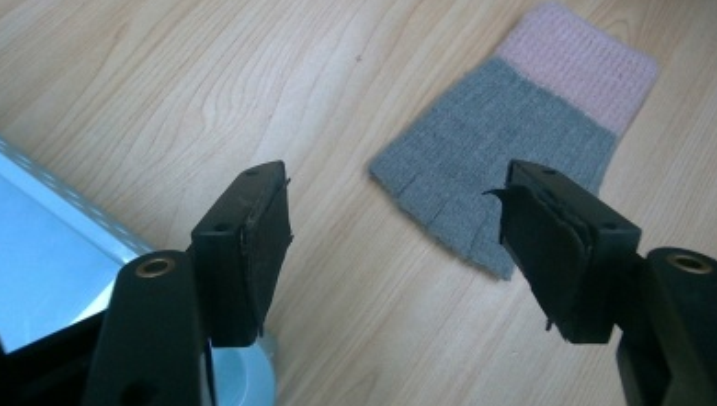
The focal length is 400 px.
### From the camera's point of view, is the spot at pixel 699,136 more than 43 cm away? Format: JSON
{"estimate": false}

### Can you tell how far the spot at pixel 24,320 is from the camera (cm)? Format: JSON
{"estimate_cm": 19.4}

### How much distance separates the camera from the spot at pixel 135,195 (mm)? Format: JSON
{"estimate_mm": 211}

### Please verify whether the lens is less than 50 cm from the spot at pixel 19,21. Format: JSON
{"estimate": true}

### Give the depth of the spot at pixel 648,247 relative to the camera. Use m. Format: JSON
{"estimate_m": 0.214}

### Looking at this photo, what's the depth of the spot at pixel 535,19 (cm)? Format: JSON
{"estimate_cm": 22.5}

